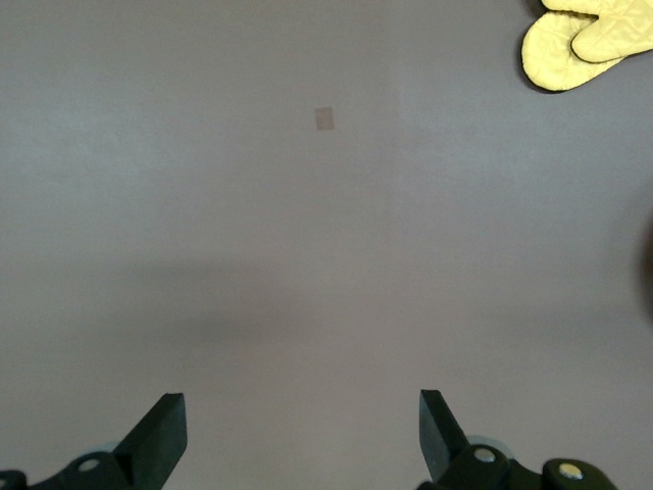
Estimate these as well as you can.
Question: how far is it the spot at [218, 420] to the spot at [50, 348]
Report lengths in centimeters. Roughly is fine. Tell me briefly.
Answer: Around 28 centimetres, point to point.

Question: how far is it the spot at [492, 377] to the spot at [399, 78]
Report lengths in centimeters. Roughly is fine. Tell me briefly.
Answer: Around 44 centimetres, point to point.

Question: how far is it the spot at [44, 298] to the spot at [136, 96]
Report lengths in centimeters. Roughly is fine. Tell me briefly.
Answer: Around 33 centimetres, point to point.

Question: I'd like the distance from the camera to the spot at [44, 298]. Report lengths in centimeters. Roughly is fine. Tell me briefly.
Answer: Maybe 58 centimetres.

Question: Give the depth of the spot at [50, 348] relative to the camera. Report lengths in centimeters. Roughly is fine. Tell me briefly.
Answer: Depth: 60 centimetres.

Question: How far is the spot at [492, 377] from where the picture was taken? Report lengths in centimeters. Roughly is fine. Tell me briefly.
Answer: The spot at [492, 377] sits about 58 centimetres away.

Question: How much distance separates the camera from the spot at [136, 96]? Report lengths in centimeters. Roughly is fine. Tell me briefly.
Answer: Close to 54 centimetres.

